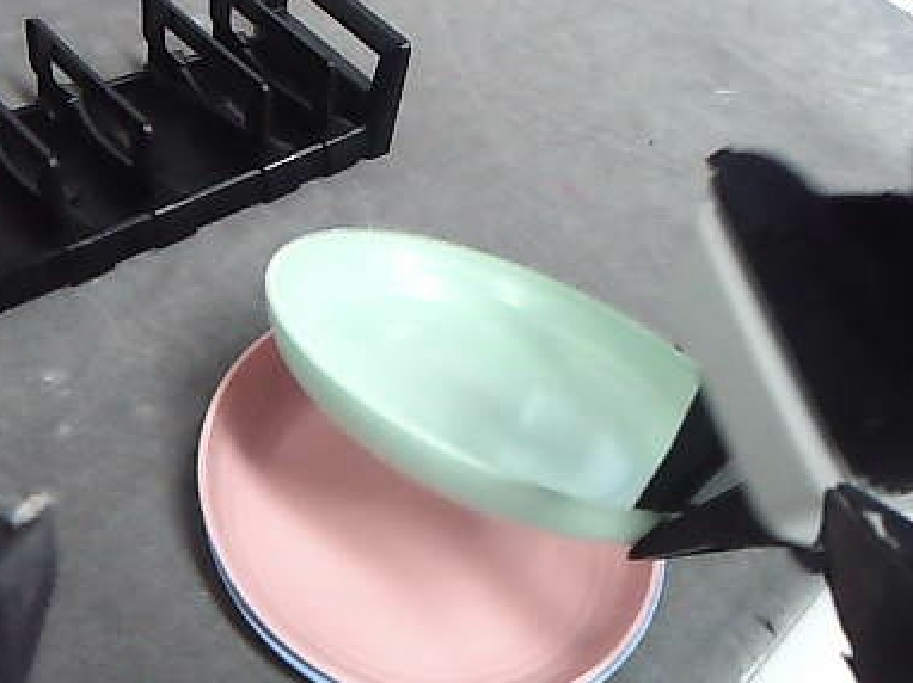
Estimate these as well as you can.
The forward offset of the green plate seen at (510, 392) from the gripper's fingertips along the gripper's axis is 310 millimetres.
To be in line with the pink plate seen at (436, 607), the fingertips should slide 3 millimetres to the left.
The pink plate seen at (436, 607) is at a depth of 447 millimetres.
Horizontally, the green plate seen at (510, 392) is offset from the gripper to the right.
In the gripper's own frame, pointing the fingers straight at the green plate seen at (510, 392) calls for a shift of 28 millimetres to the right and 143 millimetres down.
